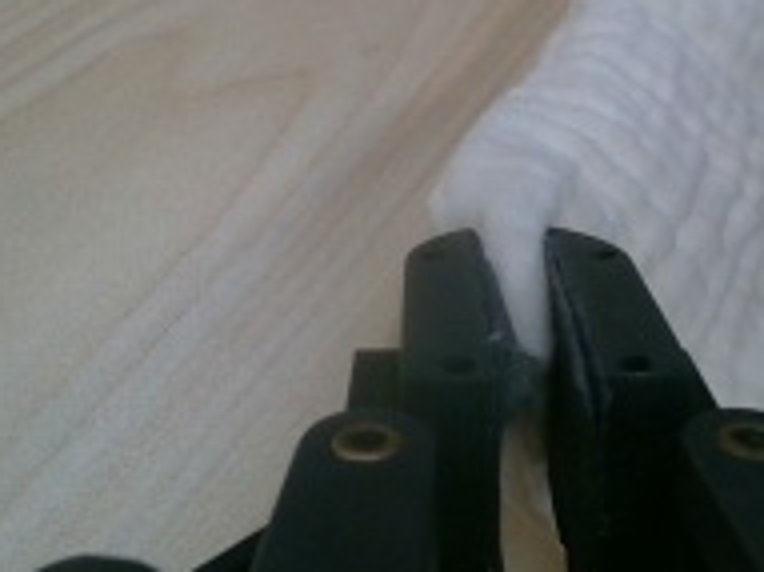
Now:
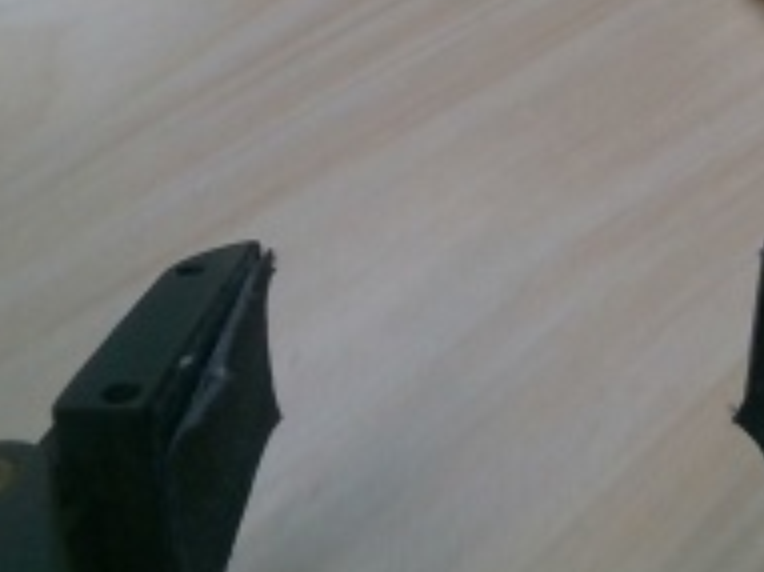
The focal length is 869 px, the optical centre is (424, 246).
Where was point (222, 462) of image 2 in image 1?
on the gripper
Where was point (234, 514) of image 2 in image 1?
on the gripper
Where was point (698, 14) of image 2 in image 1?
hidden
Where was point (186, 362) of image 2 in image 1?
on the gripper
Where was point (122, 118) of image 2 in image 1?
out of view
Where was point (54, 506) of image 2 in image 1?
on the gripper
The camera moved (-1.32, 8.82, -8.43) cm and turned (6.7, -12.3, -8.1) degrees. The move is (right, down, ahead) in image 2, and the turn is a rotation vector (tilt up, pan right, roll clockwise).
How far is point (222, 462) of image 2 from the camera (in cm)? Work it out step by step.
Same point in image 1: it moves with the camera, so can't triangulate
Depth by eye: about 8.3 cm
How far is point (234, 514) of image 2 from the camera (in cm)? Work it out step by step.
Same point in image 1: it moves with the camera, so can't triangulate
Depth by eye: about 8.7 cm
